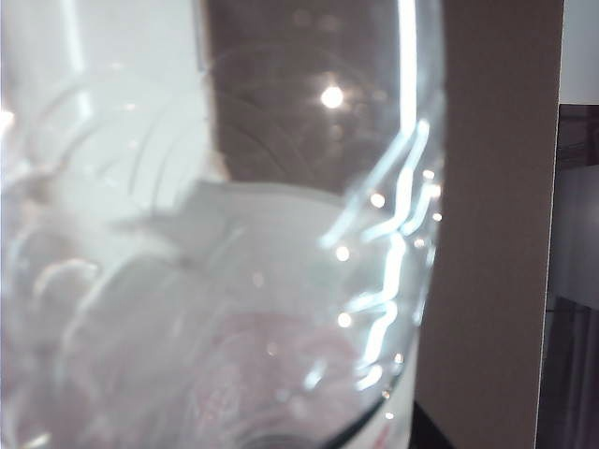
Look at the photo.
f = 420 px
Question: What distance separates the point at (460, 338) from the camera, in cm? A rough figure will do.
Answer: around 35 centimetres

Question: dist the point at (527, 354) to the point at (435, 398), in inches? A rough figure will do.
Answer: around 3 inches

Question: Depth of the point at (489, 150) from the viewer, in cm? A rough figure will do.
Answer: around 34 centimetres

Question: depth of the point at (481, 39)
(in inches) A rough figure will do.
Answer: around 13 inches

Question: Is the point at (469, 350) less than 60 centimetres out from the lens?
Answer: yes

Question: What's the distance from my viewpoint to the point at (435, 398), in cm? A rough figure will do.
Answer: around 35 centimetres

